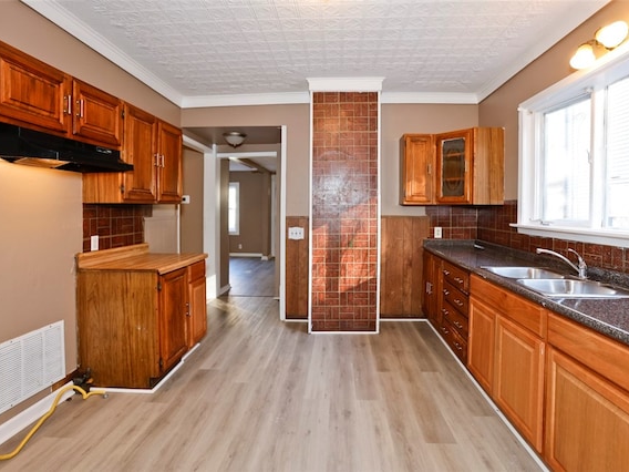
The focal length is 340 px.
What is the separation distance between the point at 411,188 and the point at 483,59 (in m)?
1.34

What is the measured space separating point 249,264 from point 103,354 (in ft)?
19.9

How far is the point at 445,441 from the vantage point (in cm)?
191

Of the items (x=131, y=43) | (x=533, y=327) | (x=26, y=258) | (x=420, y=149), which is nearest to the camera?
(x=533, y=327)

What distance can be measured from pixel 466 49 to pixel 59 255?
136 inches

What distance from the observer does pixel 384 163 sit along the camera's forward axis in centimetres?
397

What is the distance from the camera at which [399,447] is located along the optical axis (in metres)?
1.88

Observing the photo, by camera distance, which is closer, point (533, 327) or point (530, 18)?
point (533, 327)

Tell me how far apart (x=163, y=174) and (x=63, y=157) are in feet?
3.98

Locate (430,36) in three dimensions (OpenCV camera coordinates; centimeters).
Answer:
(88, -152, 258)

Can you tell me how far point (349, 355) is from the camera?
3.10 m

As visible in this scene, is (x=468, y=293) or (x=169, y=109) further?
(x=169, y=109)

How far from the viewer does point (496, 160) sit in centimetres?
327

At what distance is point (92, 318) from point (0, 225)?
865 mm

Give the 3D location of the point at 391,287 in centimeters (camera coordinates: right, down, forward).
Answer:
(91, 60, 399)

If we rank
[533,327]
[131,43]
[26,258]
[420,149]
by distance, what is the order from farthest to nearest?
1. [420,149]
2. [131,43]
3. [26,258]
4. [533,327]

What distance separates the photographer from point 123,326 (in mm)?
2527

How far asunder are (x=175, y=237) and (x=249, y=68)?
2.15 metres

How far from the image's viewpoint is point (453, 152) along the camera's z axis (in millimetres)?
3467

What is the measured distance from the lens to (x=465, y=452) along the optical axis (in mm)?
1824

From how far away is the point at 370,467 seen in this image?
174 cm

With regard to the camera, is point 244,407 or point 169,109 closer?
point 244,407

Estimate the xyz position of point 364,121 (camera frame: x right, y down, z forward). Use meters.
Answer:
(0.54, -1.21, 3.60)
